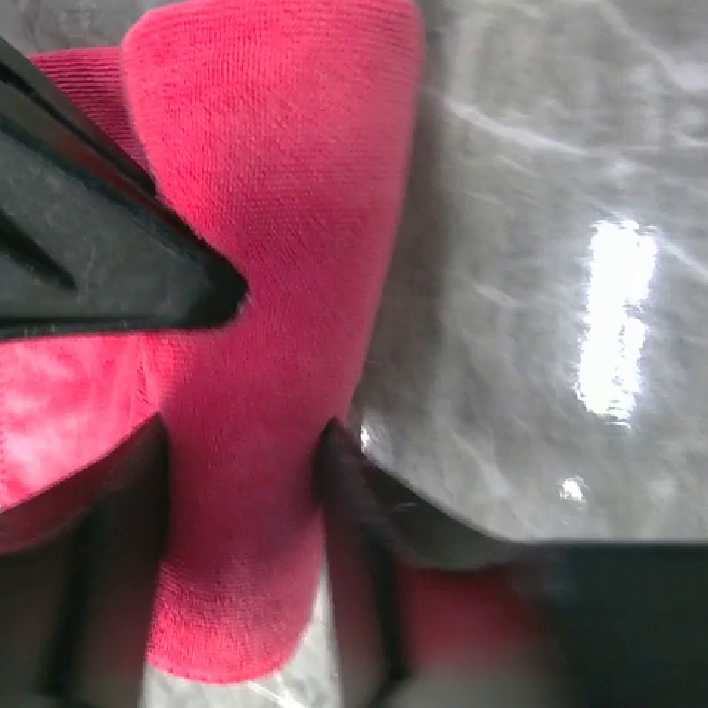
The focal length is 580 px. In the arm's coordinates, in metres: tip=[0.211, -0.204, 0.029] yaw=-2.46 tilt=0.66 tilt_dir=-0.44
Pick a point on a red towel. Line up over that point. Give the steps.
Red towel: at (264, 111)
Spot straight below the gripper: (247, 426)
Gap right in the image: about 0.010 m
Gap up in the image: about 0.074 m
Image right, in the arm's axes = (cos(yaw), sin(yaw)) = (cos(-2.46), sin(-2.46)) = (-0.777, -0.630)
Image up, in the arm's axes = (-sin(yaw), cos(yaw)) = (0.630, -0.777)
Move = gap right * image right + gap up * image up = 0.010 * (-0.777, -0.630) + 0.074 * (0.630, -0.777) = (0.039, -0.064) m
Target = tip + move = (0.211, -0.204) + (0.039, -0.064) = (0.250, -0.268) m
Length of the move = sqrt(0.039^2 + (-0.064)^2) = 0.075 m
Lined up already (within 0.02 m)? 0.075 >= 0.02, so no
